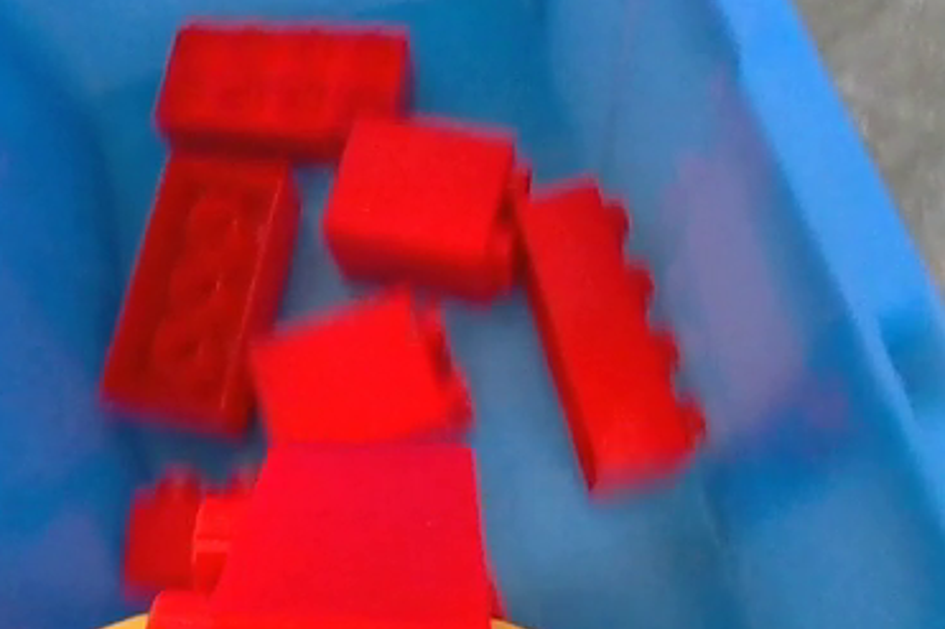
At full length, the red lego at <217, 243> measures close to 0.065 m.
To fit around the red lego at <217, 243>, the fingers should spread 0.035 m.
